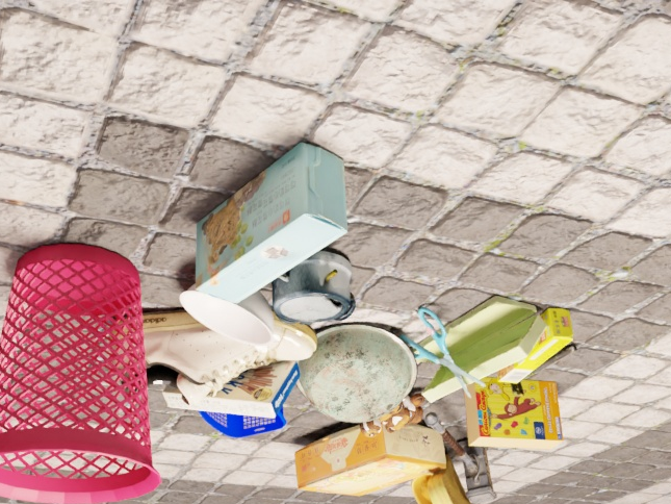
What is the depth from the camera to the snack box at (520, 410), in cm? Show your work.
Edge pixels: (466, 414), (560, 414)
Actual span parallel to the image plane ≈ 13.2 cm
Span in the image = 560 - 466 = 94 px
Focal length ≈ 950 px
Distance from the camera = focal length × actual span / span in the image = 950 × 13.2 / 94 = 133.4 cm
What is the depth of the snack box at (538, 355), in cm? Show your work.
Edge pixels: (566, 309), (514, 383)
Actual span parallel to the image plane ≈ 11.3 cm
Span in the image = √((566 - 514)² + (383 - 309)²) = 90 px
Distance from the camera = focal length × actual span / span in the image = 950 × 11.3 / 90 = 119.3 cm
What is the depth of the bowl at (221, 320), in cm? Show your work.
Edge pixels: (182, 308), (273, 312)
Actual span parallel to the image plane ≈ 9.8 cm
Span in the image = √((273 - 182)² + (312 - 308)²) = 91 px
Distance from the camera = focal length × actual span / span in the image = 950 × 9.8 / 91 = 102.3 cm
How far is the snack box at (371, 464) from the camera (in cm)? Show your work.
Edge pixels: (297, 480), (441, 436)
Actual span parallel to the image plane ≈ 23.8 cm
Span in the image = √((441 - 297)² + (480 - 436)²) = 151 px
Distance from the camera = focal length × actual span / span in the image = 950 × 23.8 / 151 = 149.7 cm
